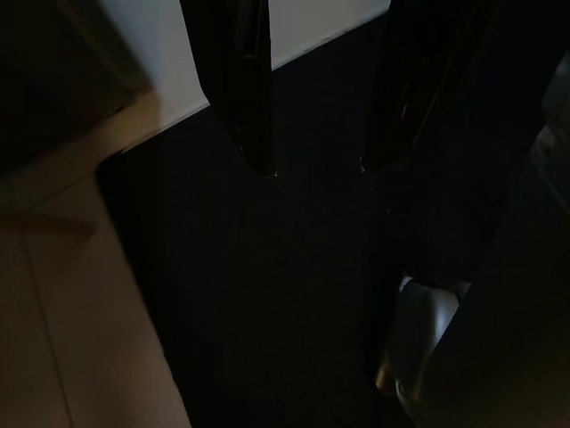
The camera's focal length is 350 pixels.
(1) I'd like the distance from the camera to the point at (126, 94). I need it in centimetres.
Solution: approximately 78.8 cm
(2) I'd like the distance from the camera to the point at (117, 250). I need it in centimetres.
Solution: approximately 67.4 cm
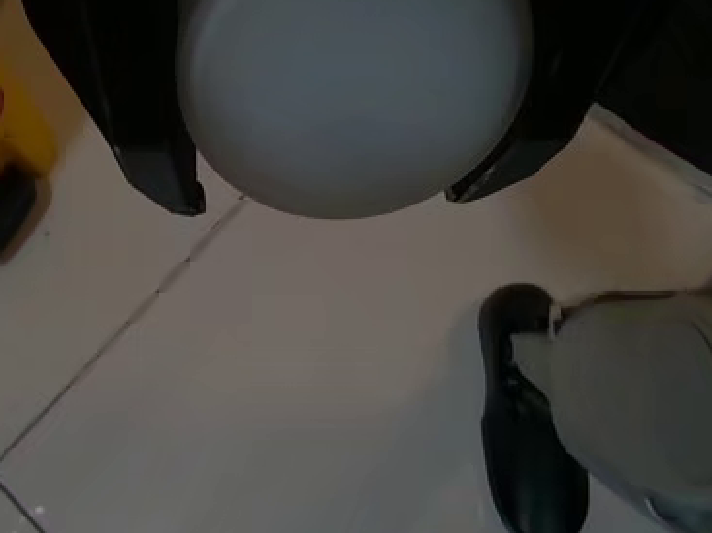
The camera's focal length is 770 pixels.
(3) I'd like the distance from the camera to the point at (499, 504). I need it in centimetres.
Solution: approximately 55.7 cm
(4) I'd like the distance from the camera to the point at (464, 398). I need it in centimetres.
Solution: approximately 57.9 cm
